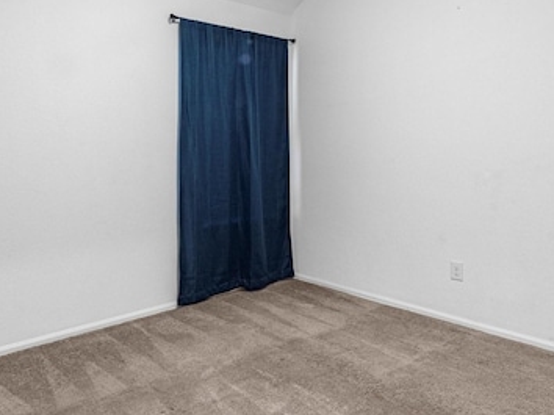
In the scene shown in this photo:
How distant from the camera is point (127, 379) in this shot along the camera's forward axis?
2409 millimetres

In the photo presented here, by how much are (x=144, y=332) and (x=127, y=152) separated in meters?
1.16

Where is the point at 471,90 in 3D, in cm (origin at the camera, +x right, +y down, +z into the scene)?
(123, -77, 304)

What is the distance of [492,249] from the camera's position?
121 inches

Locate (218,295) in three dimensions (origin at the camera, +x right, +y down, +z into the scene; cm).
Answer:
(-47, 65, 368)

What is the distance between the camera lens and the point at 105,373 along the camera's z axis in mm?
2460

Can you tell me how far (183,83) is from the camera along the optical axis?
3.22 meters

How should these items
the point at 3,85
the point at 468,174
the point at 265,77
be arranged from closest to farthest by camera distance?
the point at 3,85 < the point at 468,174 < the point at 265,77

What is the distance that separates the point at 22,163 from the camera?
2.58 metres

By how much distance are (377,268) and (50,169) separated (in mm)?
2401

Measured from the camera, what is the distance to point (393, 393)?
2.37 metres

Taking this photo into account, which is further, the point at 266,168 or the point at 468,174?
the point at 266,168

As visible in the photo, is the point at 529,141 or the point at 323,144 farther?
the point at 323,144

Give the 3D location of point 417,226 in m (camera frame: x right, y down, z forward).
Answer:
(0.95, 0.11, 3.40)

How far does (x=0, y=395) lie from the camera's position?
2223mm

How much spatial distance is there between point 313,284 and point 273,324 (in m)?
0.96

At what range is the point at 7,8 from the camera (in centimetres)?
239

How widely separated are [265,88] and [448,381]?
2430 millimetres

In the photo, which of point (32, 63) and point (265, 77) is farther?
point (265, 77)

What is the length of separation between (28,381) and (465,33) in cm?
322

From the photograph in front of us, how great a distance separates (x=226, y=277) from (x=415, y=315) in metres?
1.38

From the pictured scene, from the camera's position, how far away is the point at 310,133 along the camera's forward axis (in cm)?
397

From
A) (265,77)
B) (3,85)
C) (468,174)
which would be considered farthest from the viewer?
(265,77)
